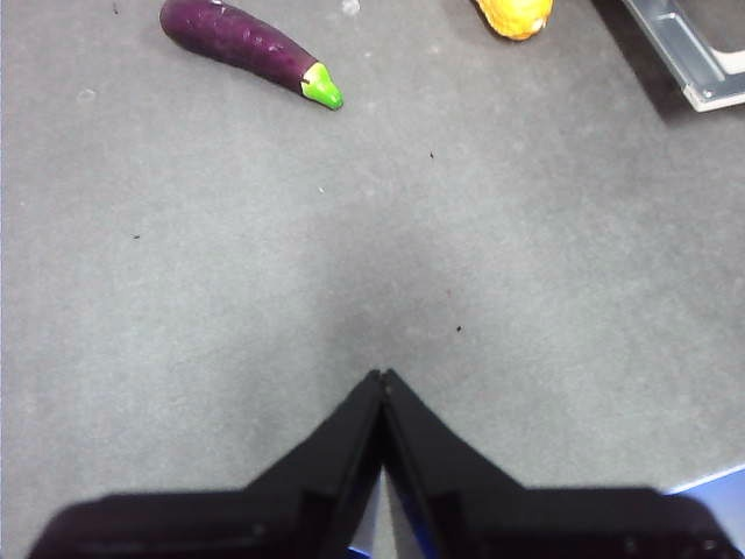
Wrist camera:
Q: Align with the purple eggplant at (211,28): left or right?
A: left
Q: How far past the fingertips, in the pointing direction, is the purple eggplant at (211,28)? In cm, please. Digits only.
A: 34.4
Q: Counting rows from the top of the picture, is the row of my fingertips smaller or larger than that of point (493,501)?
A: smaller
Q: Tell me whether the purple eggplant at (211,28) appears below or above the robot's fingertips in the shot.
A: above
